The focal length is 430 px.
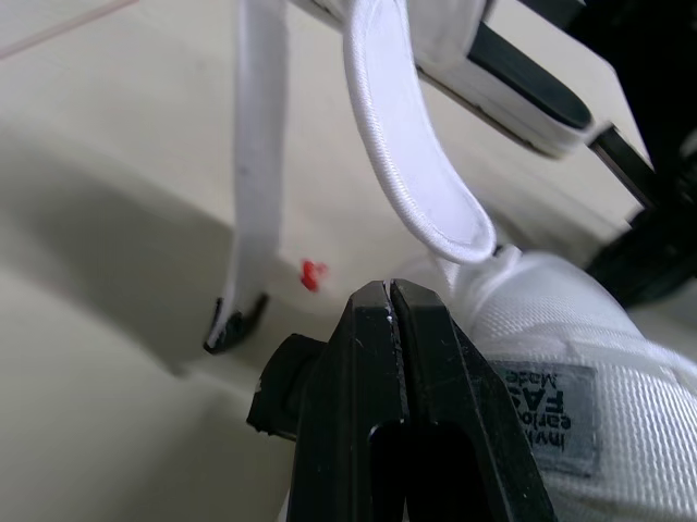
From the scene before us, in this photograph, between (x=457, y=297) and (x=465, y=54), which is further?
(x=465, y=54)

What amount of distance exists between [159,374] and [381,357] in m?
0.079

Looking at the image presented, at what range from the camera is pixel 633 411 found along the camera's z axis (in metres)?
0.067

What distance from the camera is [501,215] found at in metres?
0.241

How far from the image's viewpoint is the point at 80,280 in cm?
12.2

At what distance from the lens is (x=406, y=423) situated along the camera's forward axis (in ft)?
0.191

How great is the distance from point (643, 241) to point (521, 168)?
115 mm

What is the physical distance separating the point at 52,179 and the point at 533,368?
0.150 metres

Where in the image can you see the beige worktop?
(98, 216)

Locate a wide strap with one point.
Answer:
[408, 174]

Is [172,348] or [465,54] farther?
[465,54]

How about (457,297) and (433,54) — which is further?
(433,54)

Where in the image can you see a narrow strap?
(258, 163)

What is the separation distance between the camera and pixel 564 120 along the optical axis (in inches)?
11.79

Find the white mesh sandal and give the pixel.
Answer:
[566, 338]

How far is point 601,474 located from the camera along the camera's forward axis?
2.61 inches

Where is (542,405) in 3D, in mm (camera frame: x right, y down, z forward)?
(33, 25, 74)

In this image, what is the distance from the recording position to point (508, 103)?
298 mm

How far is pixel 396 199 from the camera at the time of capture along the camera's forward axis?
8.3 cm

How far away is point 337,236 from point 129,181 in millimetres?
78

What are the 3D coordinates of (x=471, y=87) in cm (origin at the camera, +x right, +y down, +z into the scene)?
(8.3, -12.1, 29.5)
